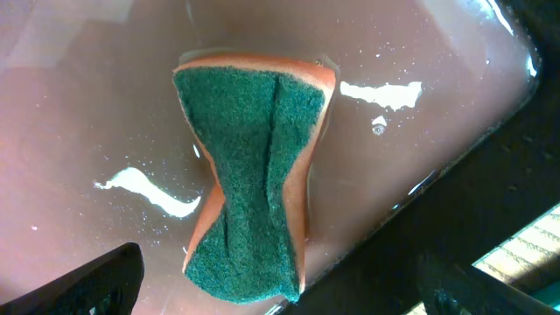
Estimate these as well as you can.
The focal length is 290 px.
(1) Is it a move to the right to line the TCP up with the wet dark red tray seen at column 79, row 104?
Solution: no
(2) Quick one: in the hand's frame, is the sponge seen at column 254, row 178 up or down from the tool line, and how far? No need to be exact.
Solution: up 23 mm
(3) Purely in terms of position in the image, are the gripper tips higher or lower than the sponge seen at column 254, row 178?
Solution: lower
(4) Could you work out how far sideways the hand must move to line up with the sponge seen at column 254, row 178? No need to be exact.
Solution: left 8 mm
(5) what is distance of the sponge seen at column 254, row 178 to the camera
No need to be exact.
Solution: 97 mm
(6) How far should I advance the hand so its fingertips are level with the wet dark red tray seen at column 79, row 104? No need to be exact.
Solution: 37 mm
